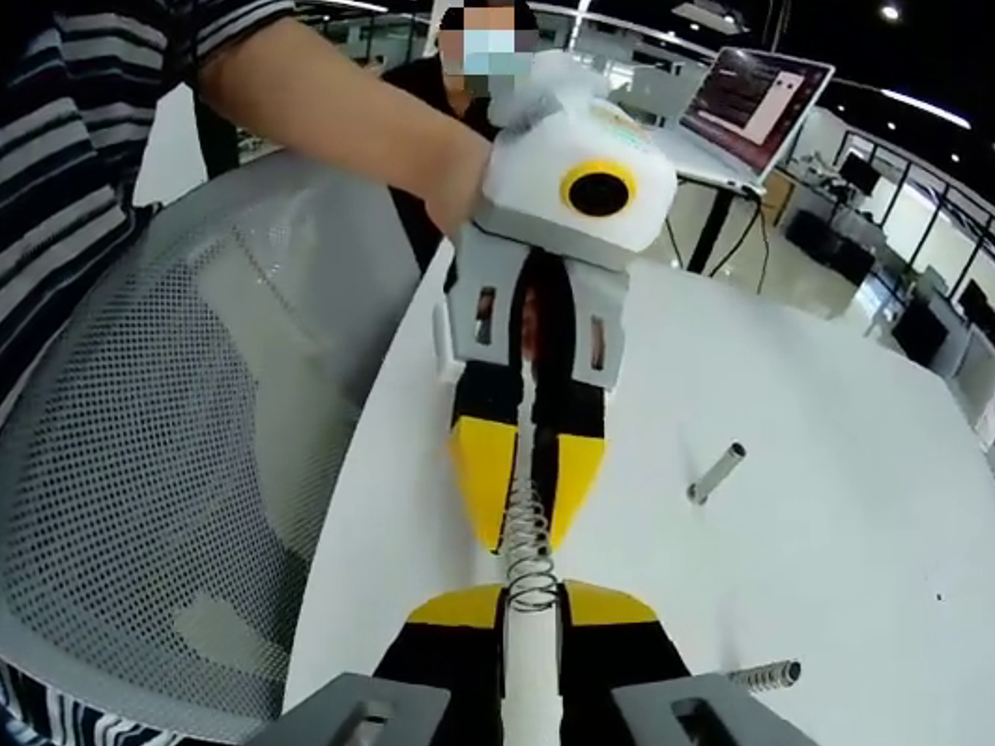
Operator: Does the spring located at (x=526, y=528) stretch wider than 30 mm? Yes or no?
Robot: No
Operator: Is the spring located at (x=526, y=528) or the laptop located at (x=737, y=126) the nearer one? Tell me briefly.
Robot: The spring is closer.
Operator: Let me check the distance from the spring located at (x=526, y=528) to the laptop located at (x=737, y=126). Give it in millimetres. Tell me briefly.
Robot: Approximately 666 mm.
